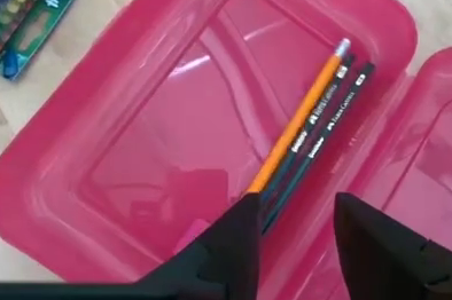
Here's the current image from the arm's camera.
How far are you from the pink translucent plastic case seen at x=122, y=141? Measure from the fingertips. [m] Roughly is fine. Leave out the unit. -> 0.15
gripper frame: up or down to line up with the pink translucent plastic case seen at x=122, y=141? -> down
